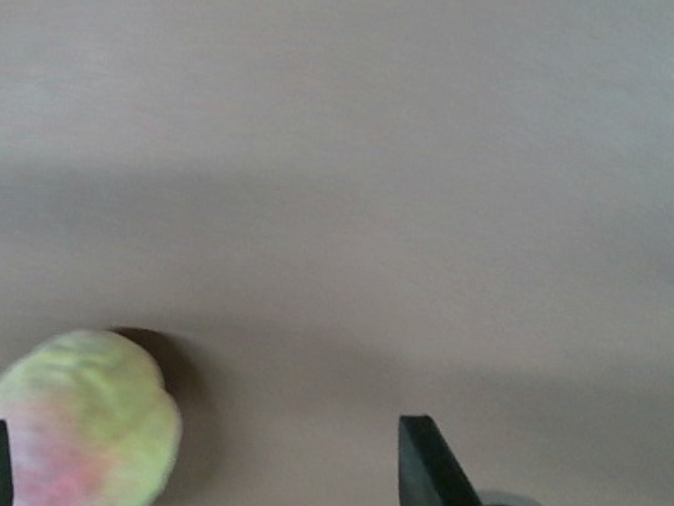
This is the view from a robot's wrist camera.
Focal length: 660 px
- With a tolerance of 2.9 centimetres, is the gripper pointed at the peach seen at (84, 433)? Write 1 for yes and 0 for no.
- 0
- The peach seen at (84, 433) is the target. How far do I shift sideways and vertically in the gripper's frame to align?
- left 4.8 centimetres and down 3.6 centimetres
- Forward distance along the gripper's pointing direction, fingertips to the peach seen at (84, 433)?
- 7.0 centimetres
